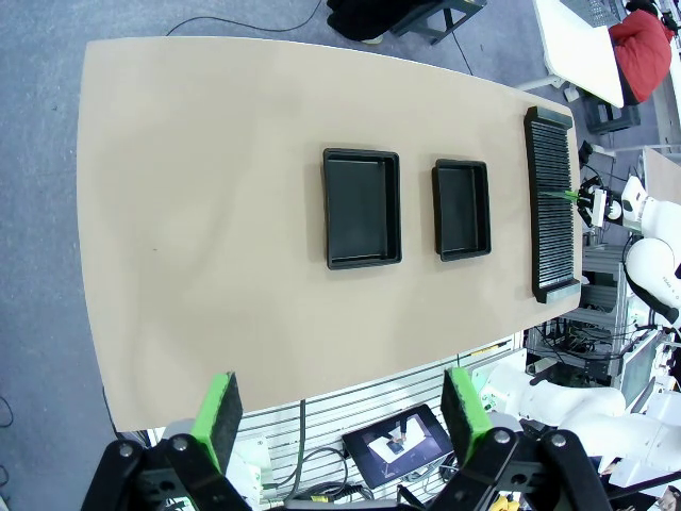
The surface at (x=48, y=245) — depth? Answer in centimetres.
That's 108.1 cm.

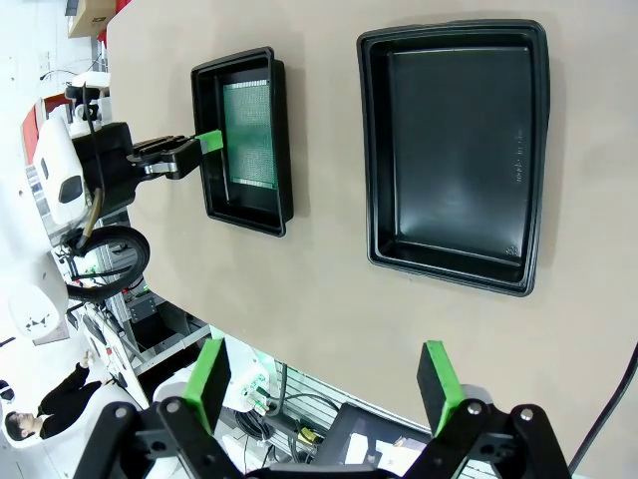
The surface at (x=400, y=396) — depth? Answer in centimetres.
That's 38.2 cm.

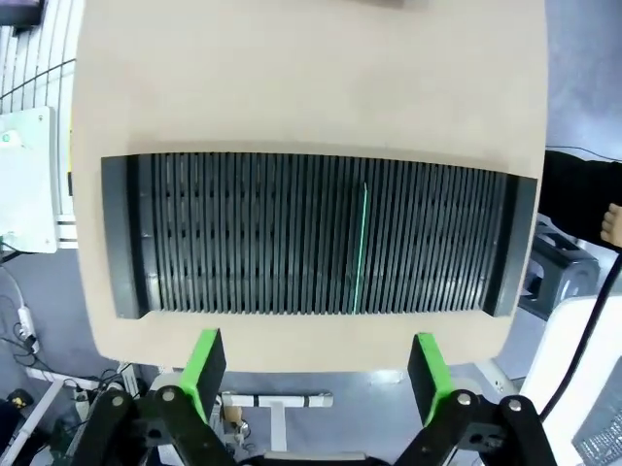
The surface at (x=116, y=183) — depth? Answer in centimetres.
That's 30.9 cm.

